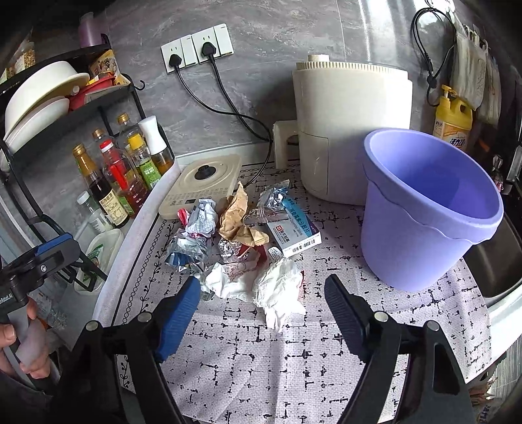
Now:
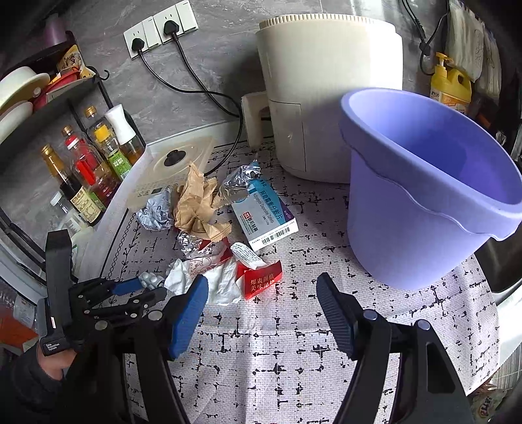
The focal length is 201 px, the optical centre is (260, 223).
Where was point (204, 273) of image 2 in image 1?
[240, 275]
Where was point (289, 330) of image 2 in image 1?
[315, 322]
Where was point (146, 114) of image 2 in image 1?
[178, 128]
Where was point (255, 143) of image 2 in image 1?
[281, 166]
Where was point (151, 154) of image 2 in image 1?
[179, 166]
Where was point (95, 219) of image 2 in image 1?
[121, 222]
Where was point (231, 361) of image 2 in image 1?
[265, 349]
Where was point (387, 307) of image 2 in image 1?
[392, 305]
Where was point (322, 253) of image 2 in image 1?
[340, 261]
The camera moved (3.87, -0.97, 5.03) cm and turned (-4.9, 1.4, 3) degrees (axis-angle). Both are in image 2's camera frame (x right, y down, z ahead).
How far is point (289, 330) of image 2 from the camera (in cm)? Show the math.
In image 1: (315, 322)
Lens distortion: too large to triangulate
Estimated depth ≈ 18.5 cm
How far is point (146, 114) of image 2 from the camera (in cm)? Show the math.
In image 1: (178, 128)
Lens distortion: too large to triangulate
Estimated depth ≈ 40.6 cm
